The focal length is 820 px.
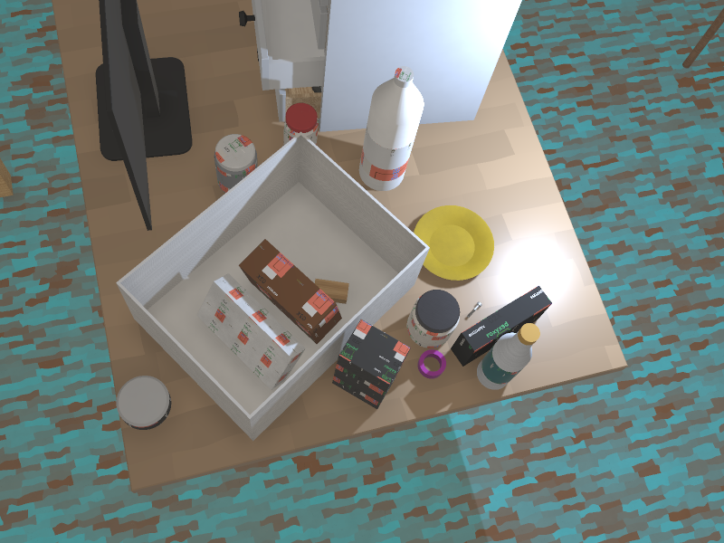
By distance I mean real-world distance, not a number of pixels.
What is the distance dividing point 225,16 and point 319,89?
10.56 inches

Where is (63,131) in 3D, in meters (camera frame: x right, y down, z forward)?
(-0.949, -0.445, 2.607)

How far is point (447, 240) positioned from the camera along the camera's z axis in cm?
153.4

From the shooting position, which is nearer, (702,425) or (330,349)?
(330,349)

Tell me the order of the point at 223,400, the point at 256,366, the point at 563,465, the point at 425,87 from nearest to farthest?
1. the point at 223,400
2. the point at 256,366
3. the point at 425,87
4. the point at 563,465

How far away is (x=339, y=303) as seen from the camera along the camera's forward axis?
146.7cm

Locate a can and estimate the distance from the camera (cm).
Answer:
(144,403), 133.5 cm

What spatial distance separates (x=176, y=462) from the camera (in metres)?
1.339

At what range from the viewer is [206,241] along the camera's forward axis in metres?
1.414

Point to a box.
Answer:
(290,290)

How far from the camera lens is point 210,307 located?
54.56 inches

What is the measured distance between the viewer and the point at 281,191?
151.7 cm

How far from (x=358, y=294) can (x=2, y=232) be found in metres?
1.464

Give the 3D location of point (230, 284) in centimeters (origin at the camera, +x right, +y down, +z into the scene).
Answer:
(-22.0, 2.2, 137.0)

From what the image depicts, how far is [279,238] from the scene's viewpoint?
4.935ft

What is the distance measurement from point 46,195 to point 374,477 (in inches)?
51.47

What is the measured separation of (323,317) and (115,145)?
0.546m

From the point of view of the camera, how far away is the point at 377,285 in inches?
58.55

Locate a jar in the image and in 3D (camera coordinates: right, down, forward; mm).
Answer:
(433,319), at (121, 80, 1374)

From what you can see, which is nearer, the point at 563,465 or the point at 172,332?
the point at 172,332
